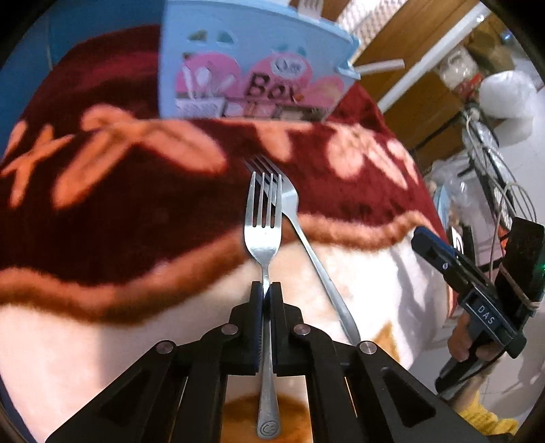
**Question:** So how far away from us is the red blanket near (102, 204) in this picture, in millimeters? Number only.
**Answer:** 105

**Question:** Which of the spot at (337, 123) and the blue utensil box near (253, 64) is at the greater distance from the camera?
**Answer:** spot at (337, 123)

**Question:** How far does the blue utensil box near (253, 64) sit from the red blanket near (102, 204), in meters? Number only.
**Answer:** 0.147

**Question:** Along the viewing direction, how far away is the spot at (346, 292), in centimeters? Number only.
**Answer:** 14.9

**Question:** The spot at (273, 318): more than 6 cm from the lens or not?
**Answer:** yes

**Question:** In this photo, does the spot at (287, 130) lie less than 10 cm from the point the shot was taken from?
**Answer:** no

